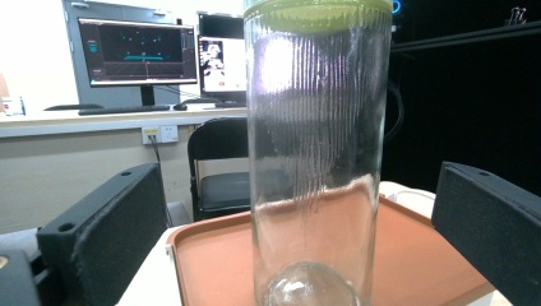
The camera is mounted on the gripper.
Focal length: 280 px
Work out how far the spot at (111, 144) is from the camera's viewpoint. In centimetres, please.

The camera is 130.2 centimetres from the spot at (111, 144).

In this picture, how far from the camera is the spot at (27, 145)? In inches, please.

I'd say 45.8 inches.

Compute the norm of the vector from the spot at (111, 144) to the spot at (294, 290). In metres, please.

About 1.387 metres.

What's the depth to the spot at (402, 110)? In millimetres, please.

That's 1479 millimetres.

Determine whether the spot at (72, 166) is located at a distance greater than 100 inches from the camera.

no

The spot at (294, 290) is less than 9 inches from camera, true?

yes

